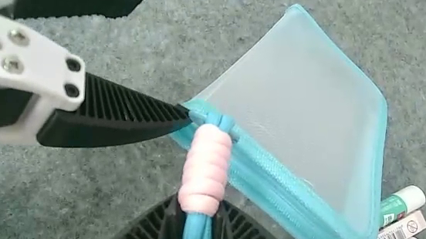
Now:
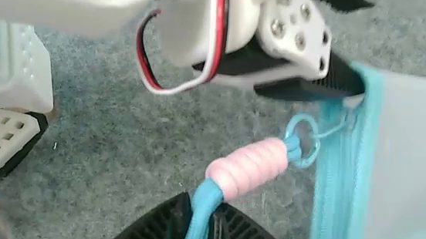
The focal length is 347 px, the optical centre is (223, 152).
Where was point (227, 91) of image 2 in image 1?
[120, 158]
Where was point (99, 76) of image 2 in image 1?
out of view
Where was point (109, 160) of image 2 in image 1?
out of view
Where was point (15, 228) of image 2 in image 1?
out of view
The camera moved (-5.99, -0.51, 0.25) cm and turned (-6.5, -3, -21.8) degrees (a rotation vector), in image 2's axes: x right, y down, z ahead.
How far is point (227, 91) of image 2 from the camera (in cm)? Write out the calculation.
Match in image 1: (120, 158)
Lens distortion: small
With the camera's turn undone = (120, 158) rotated by (6.5, 3, 21.8) degrees = (151, 84)
Parallax in x = 151 − 227 = -76 px
Pixels from centre = 151 − 223 = -72 px
Depth = (focal length × move right − pixels from centre × move ahead) ÷ parallax = (347 × (-5.99) − (-72) × 0.25) ÷ (-76) = (-2078.53 − (-18)) ÷ (-76) = -2060.53 ÷ (-76) = 27.1 cm
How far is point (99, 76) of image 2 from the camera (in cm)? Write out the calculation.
Match in image 1: out of view, so can't triangulate
Depth ≈ 25.5 cm
